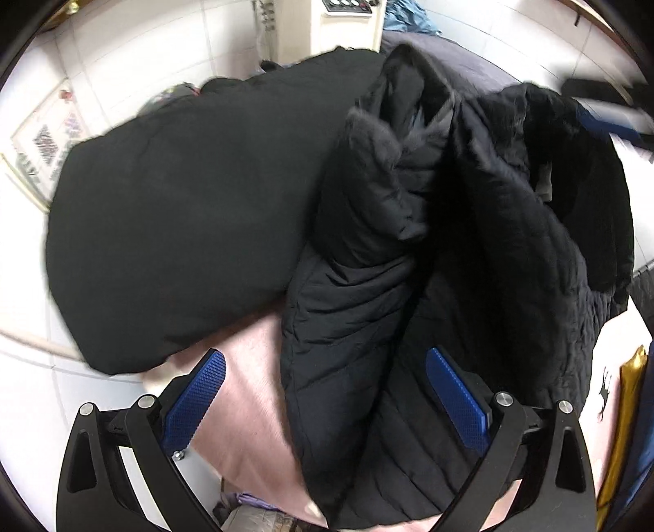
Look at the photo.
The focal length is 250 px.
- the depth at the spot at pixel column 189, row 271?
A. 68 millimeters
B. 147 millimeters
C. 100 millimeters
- B.
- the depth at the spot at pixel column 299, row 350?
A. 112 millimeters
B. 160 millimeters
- B.
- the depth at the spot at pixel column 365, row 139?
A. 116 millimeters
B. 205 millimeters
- A.
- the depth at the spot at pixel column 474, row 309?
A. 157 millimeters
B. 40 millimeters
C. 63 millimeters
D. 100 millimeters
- A.
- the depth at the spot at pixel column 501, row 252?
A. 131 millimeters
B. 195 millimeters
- A.
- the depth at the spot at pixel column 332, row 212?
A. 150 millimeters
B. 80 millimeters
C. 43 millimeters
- A.
